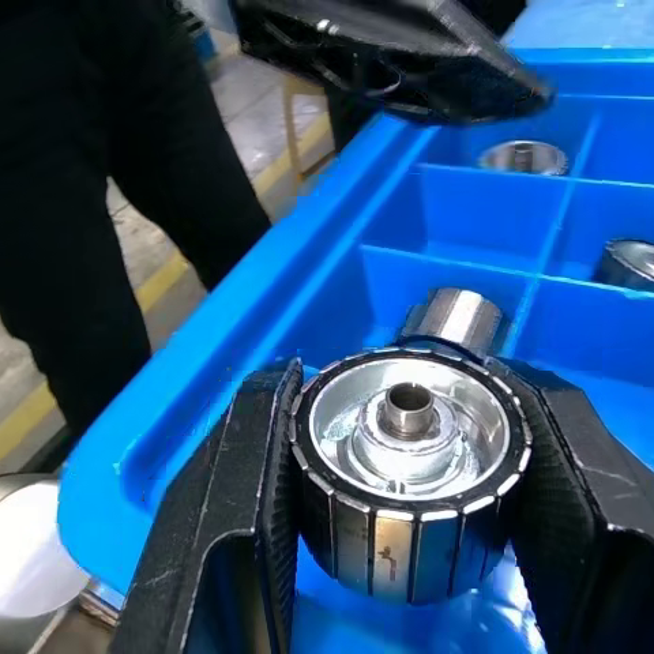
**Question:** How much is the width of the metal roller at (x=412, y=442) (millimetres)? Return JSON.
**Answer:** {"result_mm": 30}

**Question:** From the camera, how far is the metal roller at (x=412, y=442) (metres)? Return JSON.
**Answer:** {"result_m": 0.075}

